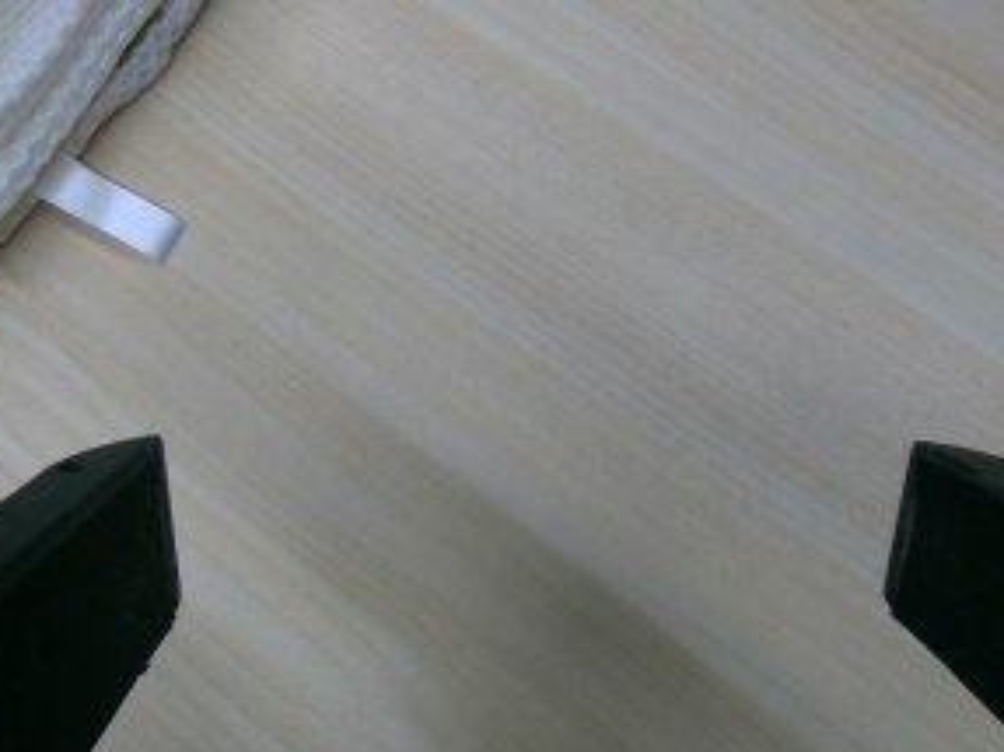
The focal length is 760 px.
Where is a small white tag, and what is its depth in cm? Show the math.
Location: (110, 211)
Edges: (48, 174), (174, 242)
Span in the image = sqrt((174 - 48)^2 + (242 - 174)^2) = 143 px
Physical span: about 3.1 cm
Depth = focal length * physical span / span in the image = 760 * 3.1 / 143 = 16.5 cm
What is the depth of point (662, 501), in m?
0.147
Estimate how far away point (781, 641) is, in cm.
14.2
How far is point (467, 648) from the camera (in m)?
0.146
